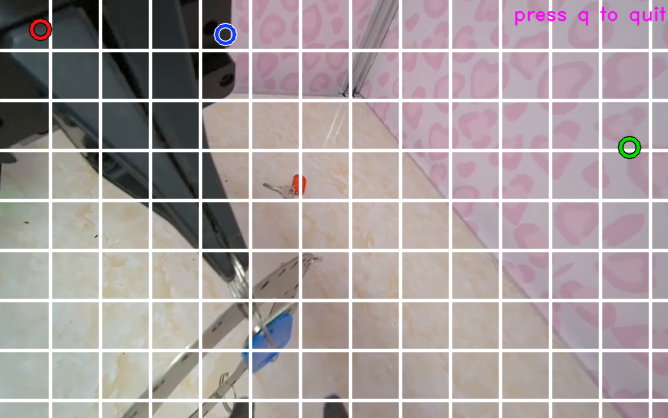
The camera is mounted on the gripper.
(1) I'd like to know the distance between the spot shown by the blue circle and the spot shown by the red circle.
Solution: 7.4 centimeters
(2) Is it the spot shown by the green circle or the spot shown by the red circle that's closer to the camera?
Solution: the spot shown by the red circle
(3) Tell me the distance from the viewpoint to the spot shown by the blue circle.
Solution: 13.9 centimeters
